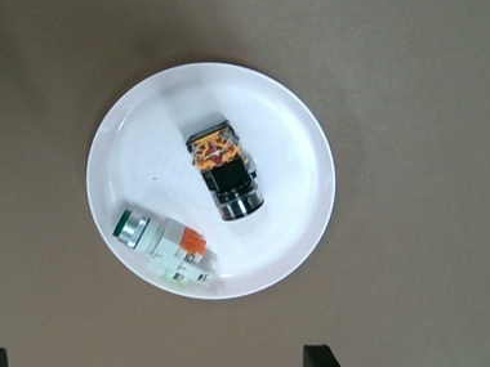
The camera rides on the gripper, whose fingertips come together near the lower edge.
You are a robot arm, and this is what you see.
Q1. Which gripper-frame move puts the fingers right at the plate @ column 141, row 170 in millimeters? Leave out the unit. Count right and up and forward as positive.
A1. (-24, 36, 228)

